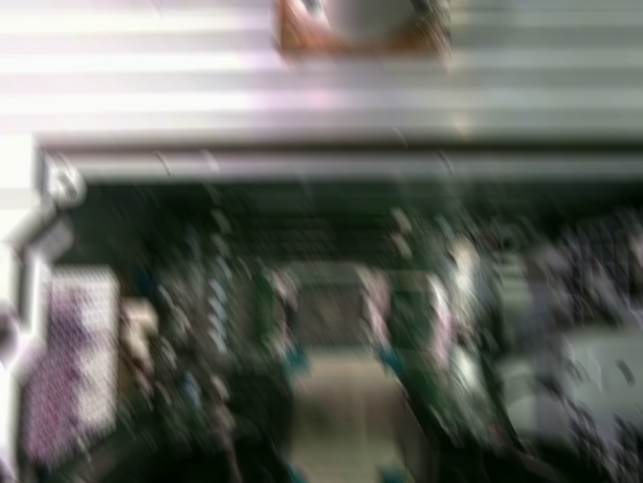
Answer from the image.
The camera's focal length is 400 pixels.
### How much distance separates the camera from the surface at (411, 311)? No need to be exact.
34cm.

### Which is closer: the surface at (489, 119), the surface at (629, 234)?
The surface at (629, 234).

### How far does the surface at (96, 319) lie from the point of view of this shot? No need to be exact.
28cm.

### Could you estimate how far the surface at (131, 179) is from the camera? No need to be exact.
22cm.

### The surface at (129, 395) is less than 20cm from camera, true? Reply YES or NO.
NO.

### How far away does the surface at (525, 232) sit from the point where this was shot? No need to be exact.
35cm.

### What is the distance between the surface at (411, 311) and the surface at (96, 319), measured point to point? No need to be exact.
24cm.

